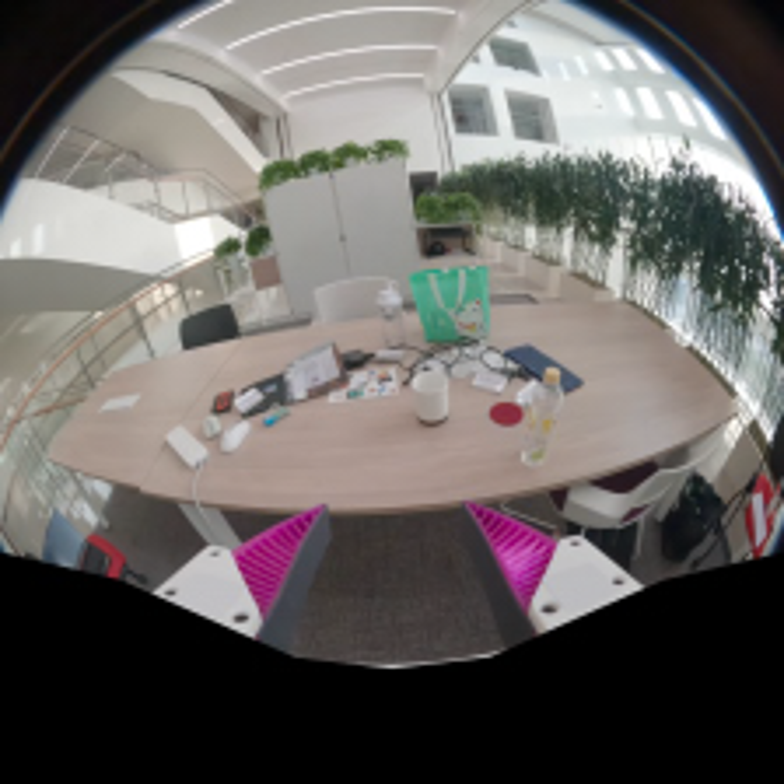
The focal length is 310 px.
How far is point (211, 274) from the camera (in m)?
4.508
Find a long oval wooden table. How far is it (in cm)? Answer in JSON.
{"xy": [211, 393], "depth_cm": 104.2}
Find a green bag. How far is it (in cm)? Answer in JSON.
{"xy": [449, 306], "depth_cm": 101.1}
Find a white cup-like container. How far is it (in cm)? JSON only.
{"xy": [435, 397], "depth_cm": 70.7}
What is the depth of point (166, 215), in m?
3.342
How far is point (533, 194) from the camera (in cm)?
315.9
